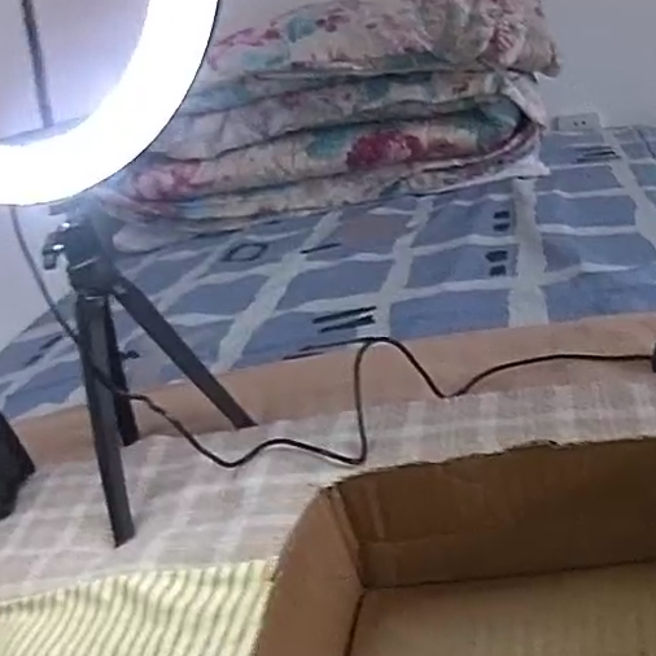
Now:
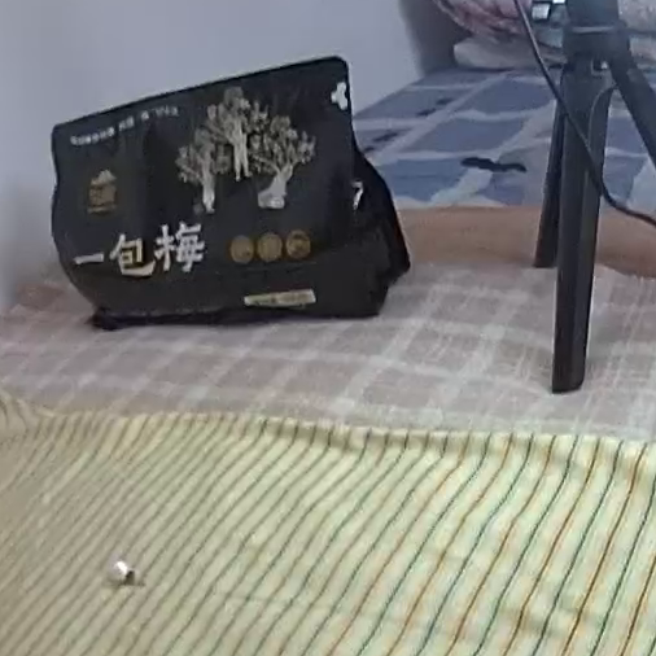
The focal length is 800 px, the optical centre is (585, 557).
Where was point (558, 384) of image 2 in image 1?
[116, 540]
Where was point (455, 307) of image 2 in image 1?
[57, 496]
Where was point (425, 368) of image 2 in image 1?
[31, 550]
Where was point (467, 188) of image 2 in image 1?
hidden
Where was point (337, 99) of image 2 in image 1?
out of view
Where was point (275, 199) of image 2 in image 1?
out of view
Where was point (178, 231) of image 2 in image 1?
out of view
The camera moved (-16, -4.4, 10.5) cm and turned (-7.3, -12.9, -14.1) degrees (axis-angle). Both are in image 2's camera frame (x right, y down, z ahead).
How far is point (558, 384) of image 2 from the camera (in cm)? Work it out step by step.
Same point in image 1: (116, 540)
Lens distortion: too large to triangulate
Depth ~ 37.7 cm
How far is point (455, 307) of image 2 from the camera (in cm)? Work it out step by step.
Same point in image 1: (57, 496)
Lens distortion: too large to triangulate
Depth ~ 42.8 cm
